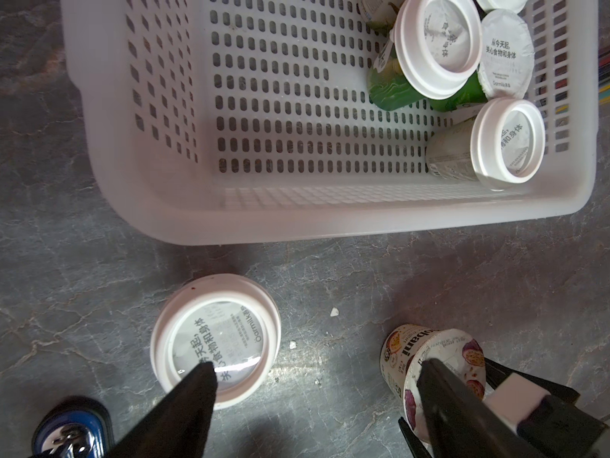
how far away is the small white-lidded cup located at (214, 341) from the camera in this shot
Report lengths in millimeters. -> 157 millimeters
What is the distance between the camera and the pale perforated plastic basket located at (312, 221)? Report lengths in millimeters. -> 133 millimeters
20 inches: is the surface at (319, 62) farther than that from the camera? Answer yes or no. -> no
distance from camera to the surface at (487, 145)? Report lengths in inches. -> 7.8 inches
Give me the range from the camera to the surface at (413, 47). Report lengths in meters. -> 0.180 meters
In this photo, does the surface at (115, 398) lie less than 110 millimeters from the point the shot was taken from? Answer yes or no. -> no
